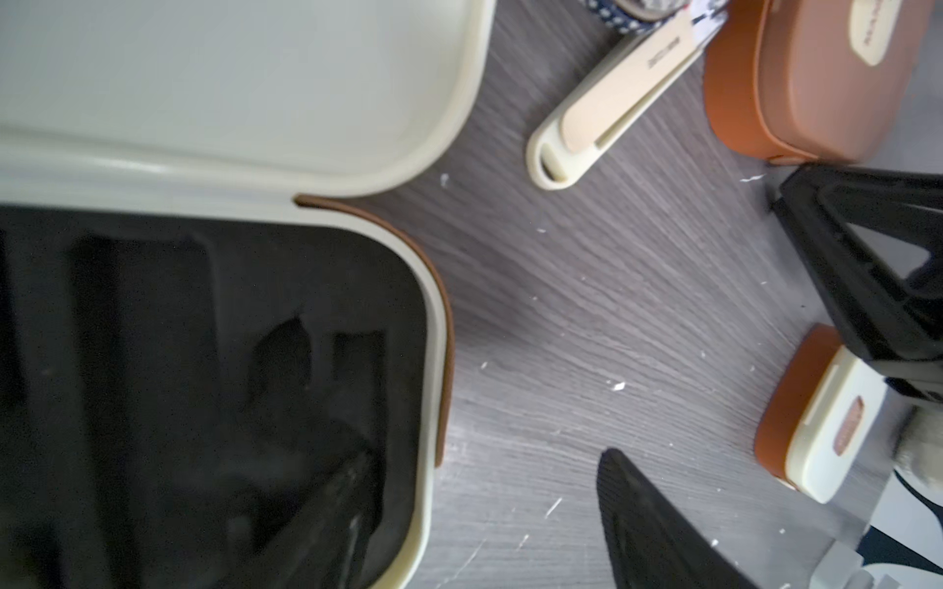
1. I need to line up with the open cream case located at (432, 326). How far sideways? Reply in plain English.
From here, 1.3 centimeters left.
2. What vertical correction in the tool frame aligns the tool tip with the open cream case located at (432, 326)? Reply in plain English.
That's 3.7 centimeters up, gripper frame.
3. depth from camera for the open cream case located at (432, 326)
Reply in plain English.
Close to 9.2 centimeters.
